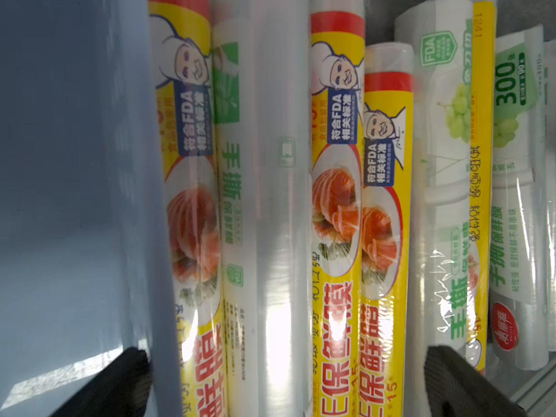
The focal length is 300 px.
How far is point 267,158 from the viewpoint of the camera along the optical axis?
5.00 inches

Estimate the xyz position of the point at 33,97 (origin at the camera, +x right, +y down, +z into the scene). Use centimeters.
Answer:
(-9.9, -4.2, 12.2)

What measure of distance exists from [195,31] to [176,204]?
0.207 feet

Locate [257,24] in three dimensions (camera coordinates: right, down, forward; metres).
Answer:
(-0.008, -0.071, 0.120)

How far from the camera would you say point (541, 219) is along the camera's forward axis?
0.268 meters

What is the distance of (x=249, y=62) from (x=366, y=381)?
18.0 cm

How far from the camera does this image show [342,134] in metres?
0.145

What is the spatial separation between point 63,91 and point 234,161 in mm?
77

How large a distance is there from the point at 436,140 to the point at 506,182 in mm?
133

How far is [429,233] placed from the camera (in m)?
0.190

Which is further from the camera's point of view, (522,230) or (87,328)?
(522,230)

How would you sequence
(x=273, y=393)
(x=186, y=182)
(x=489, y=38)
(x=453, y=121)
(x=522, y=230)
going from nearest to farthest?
(x=186, y=182) < (x=273, y=393) < (x=453, y=121) < (x=489, y=38) < (x=522, y=230)

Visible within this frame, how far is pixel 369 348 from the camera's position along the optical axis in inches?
7.17

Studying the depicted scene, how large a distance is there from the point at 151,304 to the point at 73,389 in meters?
0.086

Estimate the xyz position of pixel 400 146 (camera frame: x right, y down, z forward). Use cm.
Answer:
(7.0, -3.3, 16.7)

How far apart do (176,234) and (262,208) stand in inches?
1.43

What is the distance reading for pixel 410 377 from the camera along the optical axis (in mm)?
209

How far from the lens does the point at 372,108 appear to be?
164 mm

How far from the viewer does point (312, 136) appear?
0.143 m

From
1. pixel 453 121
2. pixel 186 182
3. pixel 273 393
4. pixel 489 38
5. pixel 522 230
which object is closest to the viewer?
pixel 186 182

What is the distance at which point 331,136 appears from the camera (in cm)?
14.4

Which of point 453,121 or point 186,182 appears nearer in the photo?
point 186,182
